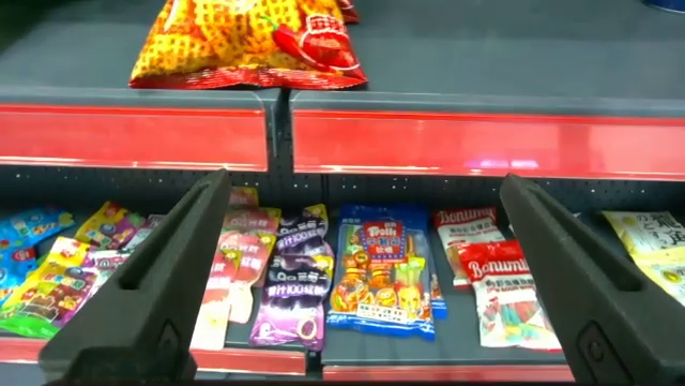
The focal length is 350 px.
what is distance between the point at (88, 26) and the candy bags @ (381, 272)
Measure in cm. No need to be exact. About 45 cm, straight-line.
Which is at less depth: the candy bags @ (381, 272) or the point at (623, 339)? Looks like the point at (623, 339).
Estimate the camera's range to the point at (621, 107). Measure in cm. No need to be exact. It's roughly 21 cm from the lens.
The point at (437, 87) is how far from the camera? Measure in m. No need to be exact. Roughly 0.23 m.
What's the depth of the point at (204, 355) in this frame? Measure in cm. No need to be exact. Approximately 50 cm.
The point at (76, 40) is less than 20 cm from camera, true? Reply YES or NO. NO
